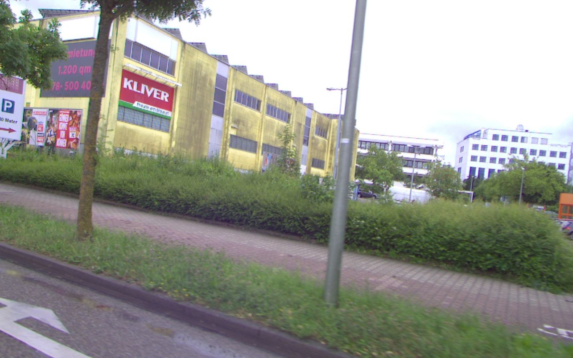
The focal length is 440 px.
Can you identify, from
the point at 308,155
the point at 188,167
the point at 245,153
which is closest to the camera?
the point at 188,167

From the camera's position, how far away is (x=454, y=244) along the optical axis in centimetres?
1013

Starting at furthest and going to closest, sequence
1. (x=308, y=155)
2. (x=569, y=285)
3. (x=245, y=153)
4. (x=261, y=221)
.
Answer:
(x=308, y=155) → (x=245, y=153) → (x=261, y=221) → (x=569, y=285)

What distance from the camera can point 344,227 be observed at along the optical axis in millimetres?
5405

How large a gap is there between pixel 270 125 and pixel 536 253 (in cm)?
4263

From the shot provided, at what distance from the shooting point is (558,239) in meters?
9.63

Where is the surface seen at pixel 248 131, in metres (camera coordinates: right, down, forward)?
(-4.07, -4.84, 46.64)

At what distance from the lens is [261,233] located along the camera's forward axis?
11898 millimetres

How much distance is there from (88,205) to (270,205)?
585 centimetres

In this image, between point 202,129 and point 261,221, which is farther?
point 202,129

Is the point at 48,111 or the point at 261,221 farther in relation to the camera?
the point at 48,111

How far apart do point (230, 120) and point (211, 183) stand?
29270 millimetres

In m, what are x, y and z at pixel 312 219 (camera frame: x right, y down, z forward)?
(0.67, 1.02, 11.59)

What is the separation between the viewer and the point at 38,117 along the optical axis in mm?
30596

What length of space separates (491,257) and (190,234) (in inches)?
260

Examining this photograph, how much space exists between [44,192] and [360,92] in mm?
15001

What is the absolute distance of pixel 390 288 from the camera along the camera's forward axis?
294 inches

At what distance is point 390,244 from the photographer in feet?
35.1

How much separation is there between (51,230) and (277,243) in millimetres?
5055

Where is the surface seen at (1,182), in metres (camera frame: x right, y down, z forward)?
(-12.28, 0.11, 17.99)

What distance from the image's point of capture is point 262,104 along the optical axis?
4864cm

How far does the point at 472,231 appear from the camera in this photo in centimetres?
1009

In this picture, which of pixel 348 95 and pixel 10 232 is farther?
pixel 10 232
